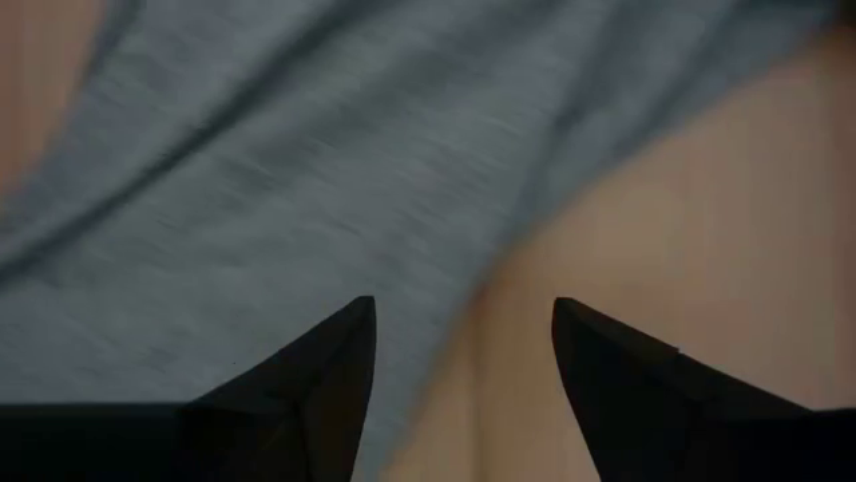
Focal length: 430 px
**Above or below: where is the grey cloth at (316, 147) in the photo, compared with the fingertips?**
above

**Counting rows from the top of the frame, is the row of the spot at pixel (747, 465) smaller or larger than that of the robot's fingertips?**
larger

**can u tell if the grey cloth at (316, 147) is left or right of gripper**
left

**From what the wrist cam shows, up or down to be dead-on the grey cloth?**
up

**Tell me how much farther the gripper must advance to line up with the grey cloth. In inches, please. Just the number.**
3.4

